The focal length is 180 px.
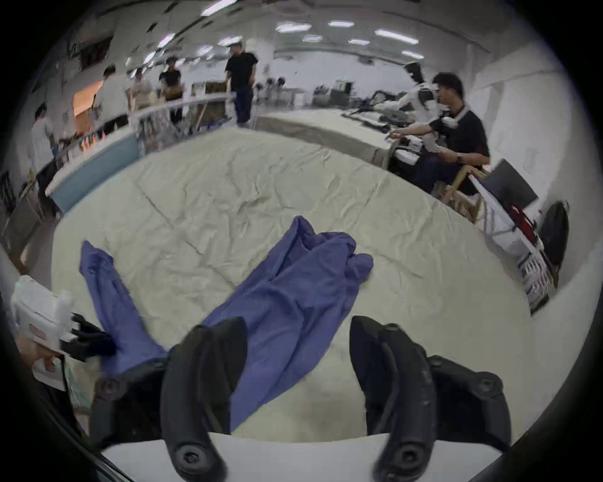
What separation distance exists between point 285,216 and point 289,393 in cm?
34.8

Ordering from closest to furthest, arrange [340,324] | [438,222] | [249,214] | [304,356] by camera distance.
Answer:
[304,356], [340,324], [249,214], [438,222]

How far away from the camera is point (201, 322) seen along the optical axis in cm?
23.1

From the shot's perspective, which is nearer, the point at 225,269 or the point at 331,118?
the point at 225,269

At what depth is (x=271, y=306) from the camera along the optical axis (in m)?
0.260

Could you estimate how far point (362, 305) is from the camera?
286 millimetres

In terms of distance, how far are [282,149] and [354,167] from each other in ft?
0.995

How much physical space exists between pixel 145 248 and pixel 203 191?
22.0cm

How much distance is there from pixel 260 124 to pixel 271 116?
0.131 m

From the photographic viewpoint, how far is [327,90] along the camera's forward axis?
5.315 m

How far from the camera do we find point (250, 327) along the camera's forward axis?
23.4 centimetres

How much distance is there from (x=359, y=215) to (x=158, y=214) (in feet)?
1.733

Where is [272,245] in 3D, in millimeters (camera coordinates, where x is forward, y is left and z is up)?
(348, 57, -7)

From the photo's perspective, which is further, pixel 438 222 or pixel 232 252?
pixel 438 222

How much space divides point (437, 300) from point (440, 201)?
52.5 cm

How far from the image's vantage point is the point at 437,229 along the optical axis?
471mm

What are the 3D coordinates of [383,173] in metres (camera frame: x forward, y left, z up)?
(0.662, -0.342, 0.286)

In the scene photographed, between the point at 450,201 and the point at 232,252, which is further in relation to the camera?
the point at 450,201

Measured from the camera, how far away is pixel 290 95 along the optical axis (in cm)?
507.2

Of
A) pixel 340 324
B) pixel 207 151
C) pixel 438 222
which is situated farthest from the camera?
pixel 207 151

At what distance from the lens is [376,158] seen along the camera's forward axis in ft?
3.416

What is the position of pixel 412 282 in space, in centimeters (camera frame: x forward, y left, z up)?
(32.9, -23.7, -8.7)

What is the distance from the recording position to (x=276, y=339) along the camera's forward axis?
0.230 m
